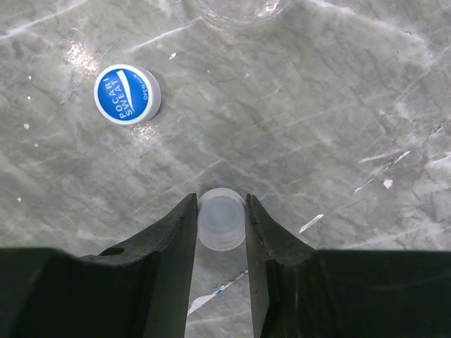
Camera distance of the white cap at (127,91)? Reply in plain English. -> I'd estimate 13 cm.
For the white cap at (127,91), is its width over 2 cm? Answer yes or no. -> yes
